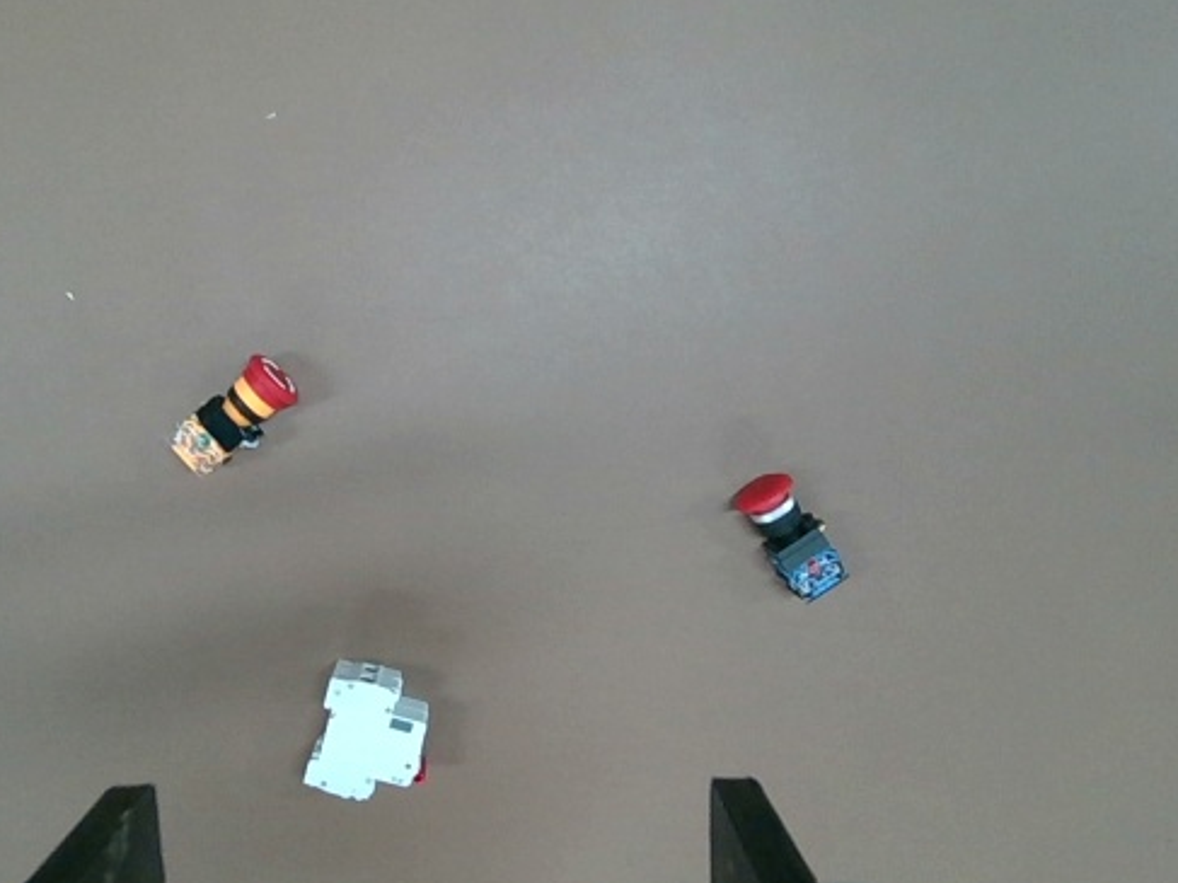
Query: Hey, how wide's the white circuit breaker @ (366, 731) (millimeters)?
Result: 65mm
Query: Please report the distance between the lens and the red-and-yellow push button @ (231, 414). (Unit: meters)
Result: 0.563m
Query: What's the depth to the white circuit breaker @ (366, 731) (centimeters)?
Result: 58.2cm
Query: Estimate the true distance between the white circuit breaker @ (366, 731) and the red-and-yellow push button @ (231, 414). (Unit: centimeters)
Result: 21.2cm
